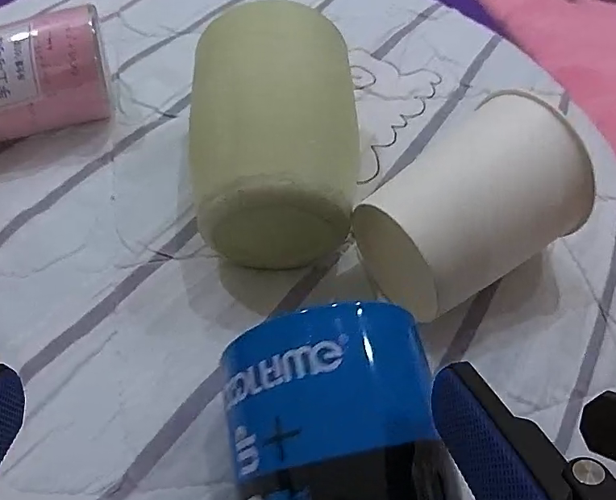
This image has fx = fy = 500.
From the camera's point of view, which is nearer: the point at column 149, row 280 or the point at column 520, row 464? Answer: The point at column 520, row 464
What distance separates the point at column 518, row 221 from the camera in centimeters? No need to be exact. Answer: 17 cm
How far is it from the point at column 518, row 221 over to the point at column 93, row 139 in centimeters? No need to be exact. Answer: 22 cm
